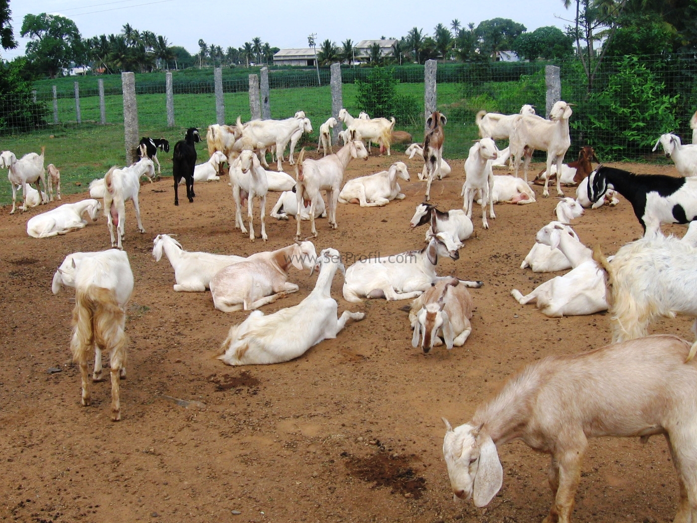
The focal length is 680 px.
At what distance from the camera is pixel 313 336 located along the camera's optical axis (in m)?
6.41

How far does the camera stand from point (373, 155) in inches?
688

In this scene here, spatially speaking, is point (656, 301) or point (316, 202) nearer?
point (656, 301)

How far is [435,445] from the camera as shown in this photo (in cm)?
470

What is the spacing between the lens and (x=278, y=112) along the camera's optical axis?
1016 inches

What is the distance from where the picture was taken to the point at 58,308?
302 inches

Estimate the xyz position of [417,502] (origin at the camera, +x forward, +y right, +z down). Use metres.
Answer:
(4.07, 0.41, 1.44)

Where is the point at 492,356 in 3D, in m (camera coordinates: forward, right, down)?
(6.19, 1.31, 0.87)

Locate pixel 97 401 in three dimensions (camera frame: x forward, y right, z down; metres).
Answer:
(5.49, -2.02, 1.12)

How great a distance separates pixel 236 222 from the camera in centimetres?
1132

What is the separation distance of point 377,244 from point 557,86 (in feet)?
24.1

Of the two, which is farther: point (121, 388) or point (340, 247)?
point (340, 247)

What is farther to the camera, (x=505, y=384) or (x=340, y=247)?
(x=340, y=247)

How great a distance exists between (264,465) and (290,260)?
3968 millimetres

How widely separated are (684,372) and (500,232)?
6855mm

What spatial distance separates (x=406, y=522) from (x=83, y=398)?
9.35ft

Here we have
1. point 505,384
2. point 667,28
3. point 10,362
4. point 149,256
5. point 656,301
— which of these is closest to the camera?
point 505,384

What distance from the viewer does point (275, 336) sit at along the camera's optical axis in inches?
243

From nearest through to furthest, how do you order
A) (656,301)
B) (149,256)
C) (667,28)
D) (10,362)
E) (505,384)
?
(505,384) < (656,301) < (10,362) < (149,256) < (667,28)

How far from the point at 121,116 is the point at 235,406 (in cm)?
2649

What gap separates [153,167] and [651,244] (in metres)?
10.9

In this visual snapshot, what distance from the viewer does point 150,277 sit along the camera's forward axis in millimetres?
8851

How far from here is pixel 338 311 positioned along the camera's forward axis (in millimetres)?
7484
